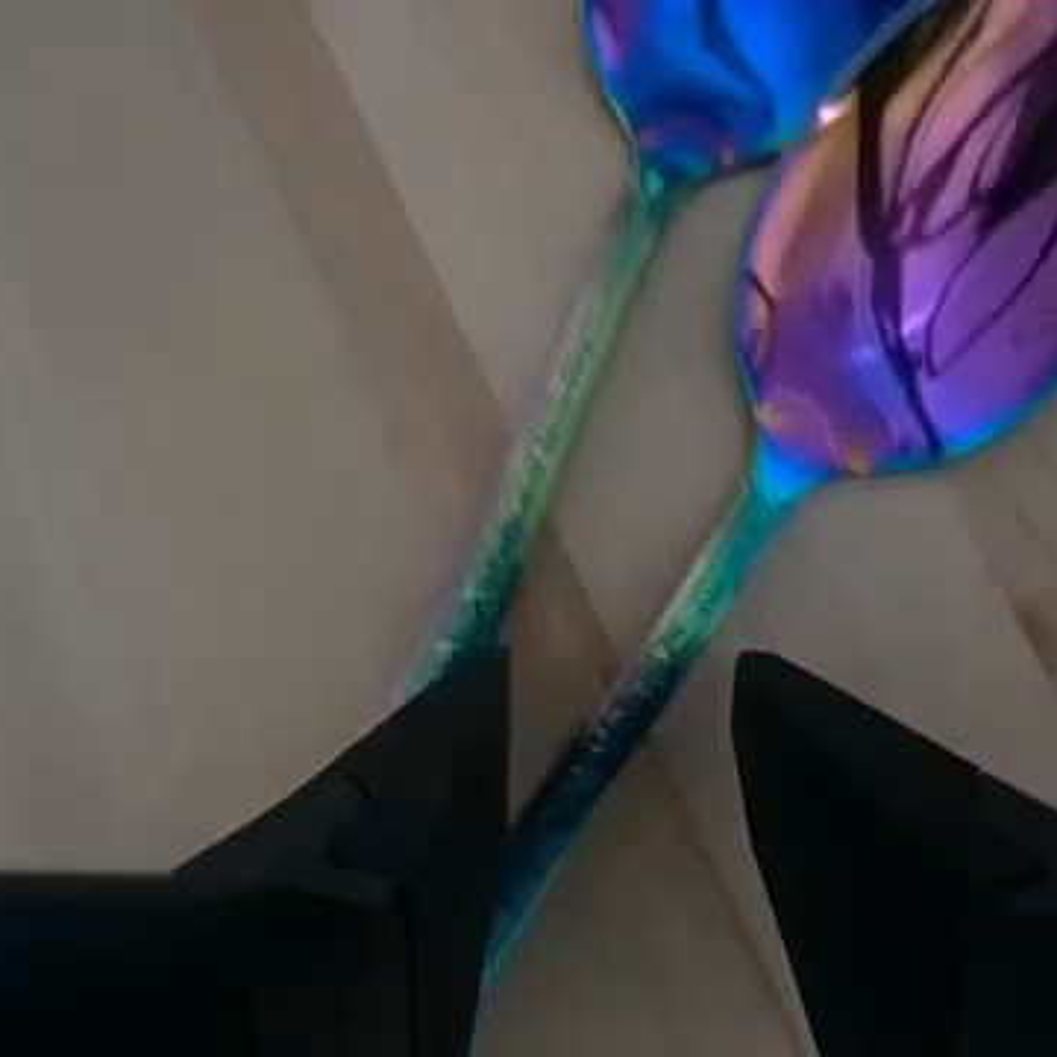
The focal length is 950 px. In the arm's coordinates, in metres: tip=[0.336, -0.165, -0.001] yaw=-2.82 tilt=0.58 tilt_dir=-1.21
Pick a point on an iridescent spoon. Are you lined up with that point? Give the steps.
Iridescent spoon: at (973, 206)
Going straight down, the gripper lands at: (638, 705)
Gap right in the image ≈ 0.039 m
Gap up in the image ≈ 0.054 m
Image right, in the arm's axes = (cos(yaw), sin(yaw)) = (cos(-2.82), sin(-2.82)) = (-0.949, -0.316)
Image up, in the arm's axes = (-sin(yaw), cos(yaw)) = (0.316, -0.949)
Move = gap right × image right + gap up × image up = 0.039 × (-0.949, -0.316) + 0.054 × (0.316, -0.949) = (-0.020, -0.064) m
Target = tip + move = (0.336, -0.165) + (-0.020, -0.064) = (0.316, -0.229) m
Length of the move = √((-0.020)² + (-0.064)²) = 0.067 m
Lined up (within 0.02 m)? 0.067 ≥ 0.02, so no
